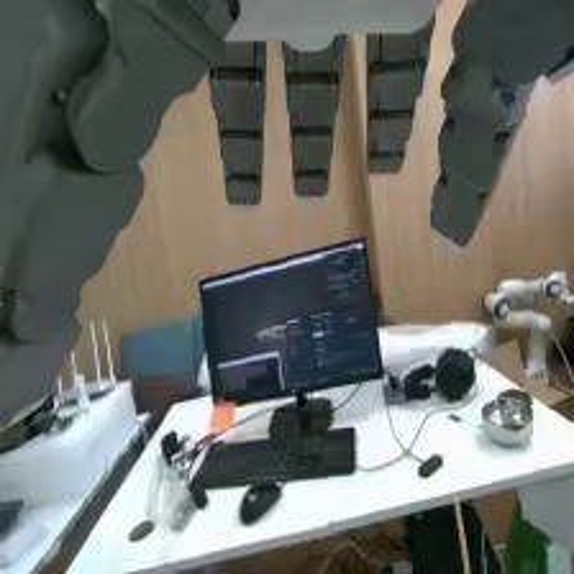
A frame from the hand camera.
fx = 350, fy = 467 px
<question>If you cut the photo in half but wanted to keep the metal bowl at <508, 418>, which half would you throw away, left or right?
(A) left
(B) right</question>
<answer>A</answer>
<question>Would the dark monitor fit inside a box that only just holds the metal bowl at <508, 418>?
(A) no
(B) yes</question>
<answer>A</answer>
